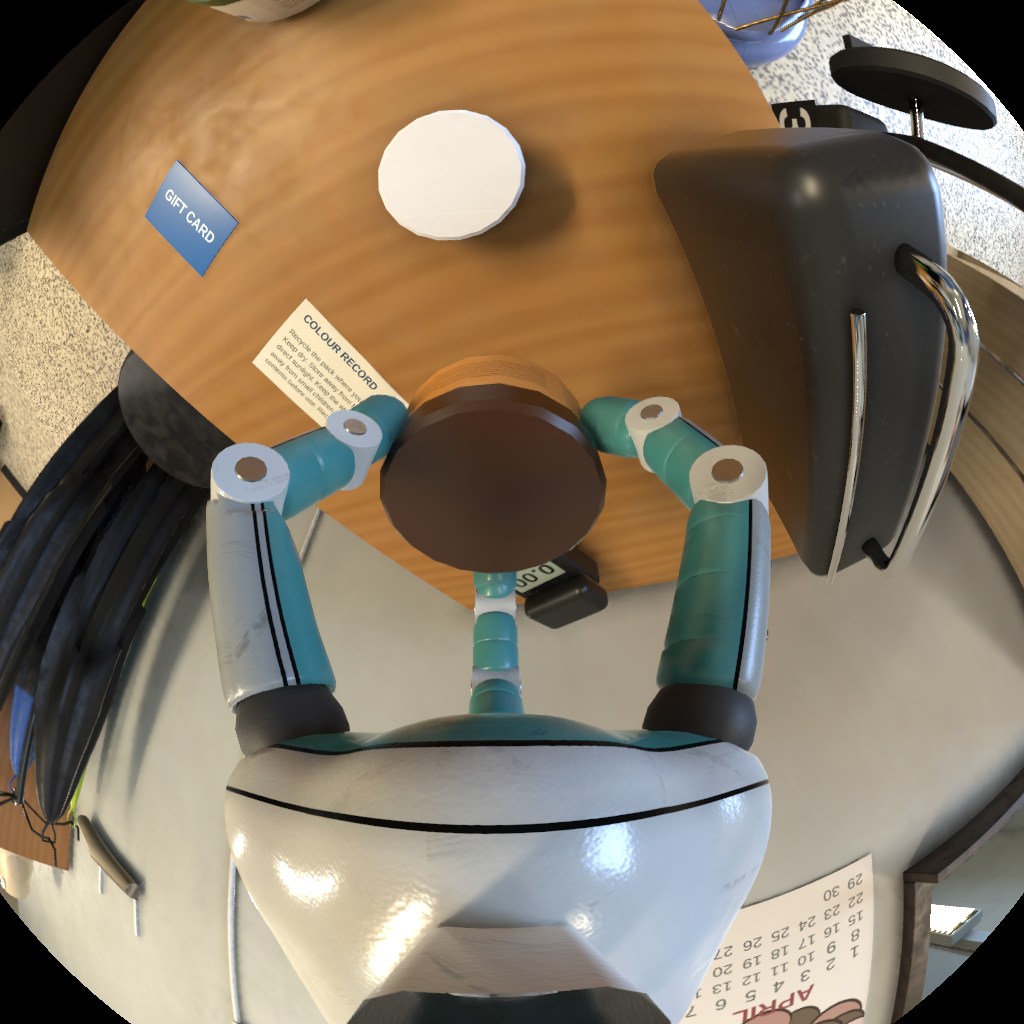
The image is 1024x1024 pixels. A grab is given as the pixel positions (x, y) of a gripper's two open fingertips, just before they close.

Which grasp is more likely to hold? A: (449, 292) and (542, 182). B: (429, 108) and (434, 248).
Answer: B

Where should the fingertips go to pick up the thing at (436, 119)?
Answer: [[431, 244], [485, 109]]

